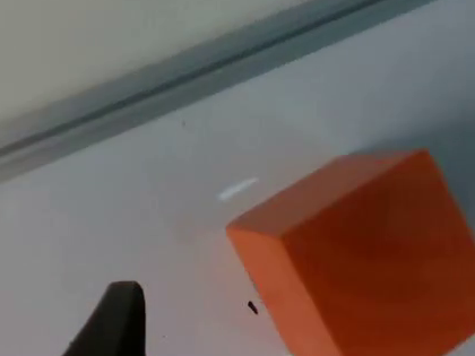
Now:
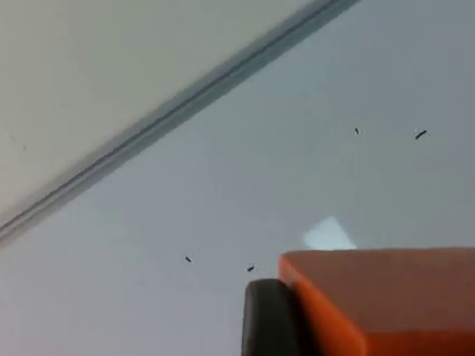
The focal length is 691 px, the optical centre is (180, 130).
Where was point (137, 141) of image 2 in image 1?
[196, 80]
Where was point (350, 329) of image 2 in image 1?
on the gripper
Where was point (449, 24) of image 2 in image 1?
out of view
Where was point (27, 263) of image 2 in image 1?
out of view
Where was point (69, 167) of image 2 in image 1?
[63, 99]
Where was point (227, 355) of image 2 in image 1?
out of view
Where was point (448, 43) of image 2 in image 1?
out of view
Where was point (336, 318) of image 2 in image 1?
on the gripper
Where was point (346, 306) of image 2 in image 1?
on the gripper
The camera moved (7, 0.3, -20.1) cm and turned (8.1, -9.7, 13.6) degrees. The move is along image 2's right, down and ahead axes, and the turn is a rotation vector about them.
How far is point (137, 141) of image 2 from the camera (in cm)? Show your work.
In image 1: (196, 80)
Lens distortion: small
Without the rotation = (196, 80) rotated by (-8.1, 9.7, -13.6) degrees = (313, 161)
Disparity in x = 313 - 137 = 176 px
Pixels from centre = 313 - 180 = 133 px
Depth = (focal length * move right - pixels from centre * move ahead) / disparity = (691 * 7 - 133 * (-20.1)) / 176 = (4837 - (-2673.3)) / 176 = 7510.3 / 176 = 42.7 cm
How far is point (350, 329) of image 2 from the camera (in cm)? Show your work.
In image 1: it moves with the camera, so can't triangulate
Depth: about 8.7 cm
